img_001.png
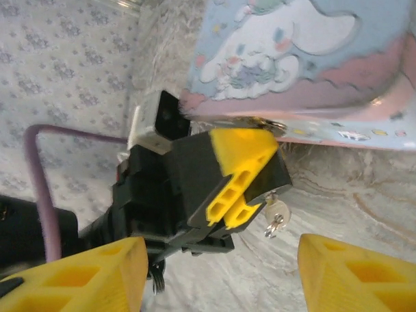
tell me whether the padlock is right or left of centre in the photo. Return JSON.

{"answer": "right"}

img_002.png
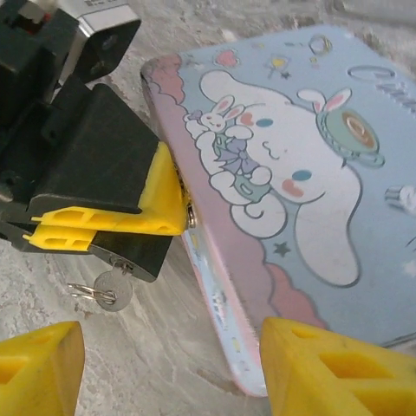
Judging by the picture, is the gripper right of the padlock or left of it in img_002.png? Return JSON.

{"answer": "right"}

